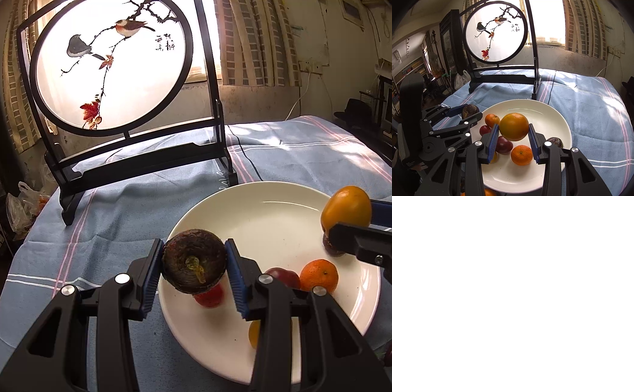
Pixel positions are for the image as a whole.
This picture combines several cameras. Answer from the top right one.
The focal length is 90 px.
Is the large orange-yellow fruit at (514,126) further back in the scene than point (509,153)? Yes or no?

no

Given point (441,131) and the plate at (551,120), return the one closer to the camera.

point (441,131)

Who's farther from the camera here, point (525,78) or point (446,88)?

point (446,88)

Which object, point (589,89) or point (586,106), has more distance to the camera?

point (589,89)

